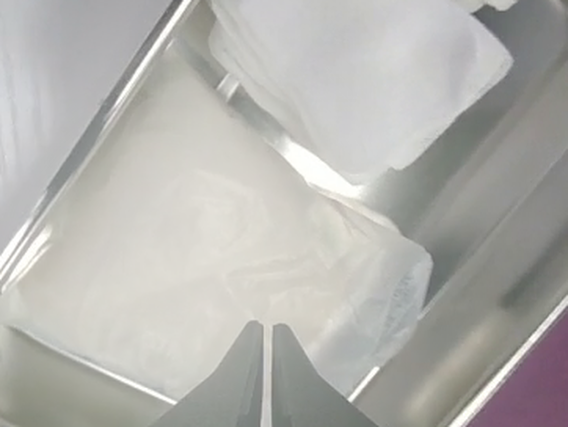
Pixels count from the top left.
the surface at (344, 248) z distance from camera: 19.1 centimetres
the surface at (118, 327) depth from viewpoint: 17.5 centimetres
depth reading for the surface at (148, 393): 19.8 centimetres
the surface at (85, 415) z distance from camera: 18.3 centimetres
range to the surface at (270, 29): 15.3 centimetres
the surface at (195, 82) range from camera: 17.0 centimetres
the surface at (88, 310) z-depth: 17.1 centimetres
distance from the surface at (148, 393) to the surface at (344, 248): 8.0 centimetres
